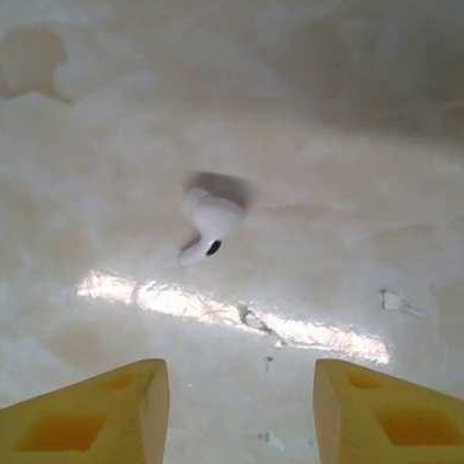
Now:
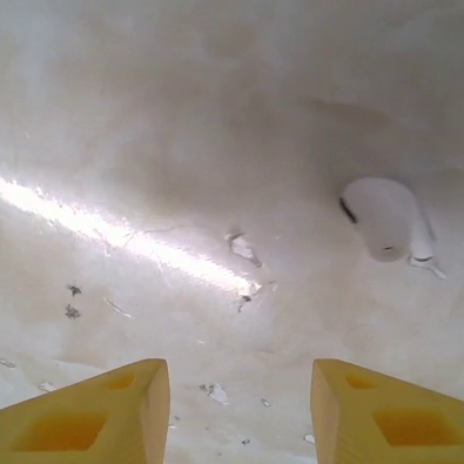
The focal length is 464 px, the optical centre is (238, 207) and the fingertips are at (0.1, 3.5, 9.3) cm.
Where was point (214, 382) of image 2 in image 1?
[268, 431]
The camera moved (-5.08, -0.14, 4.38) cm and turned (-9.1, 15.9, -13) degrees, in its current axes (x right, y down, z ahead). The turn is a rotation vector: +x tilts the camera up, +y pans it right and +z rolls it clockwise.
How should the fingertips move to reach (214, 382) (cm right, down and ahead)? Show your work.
Same point in image 1: (268, 431)
Lens distortion: small
Without the rotation = (268, 431) rotated by (9.1, -15.9, 13) degrees = (98, 339)
Parallax in x = 98 - 214 = -116 px
Pixels from centre = 98 - 238 = -140 px
Depth = (focal length * move right - pixels from centre * move ahead) / parallax = (464 * (-5.08) - (-140) * 4.38) / (-116) = (-2357.12 - (-613.2)) / (-116) = -1743.92 / (-116) = 15.0 cm
Right of the camera = (x - centre x) * depth / focal length = (214 - 238) * 15.0 / 464 = -0.8 cm
Down from the camera = (y - centre y) * depth / focal length = (382 - 207) * 15.0 / 464 = 5.7 cm
From the fingertips = (right, down, depth) - fingertips = (-0.8, 5.7, 15.0) - (0.1, 3.5, 9.3) = (-0.9, 2.2, 5.7) cm
Would closing now pinch that exact spot? no
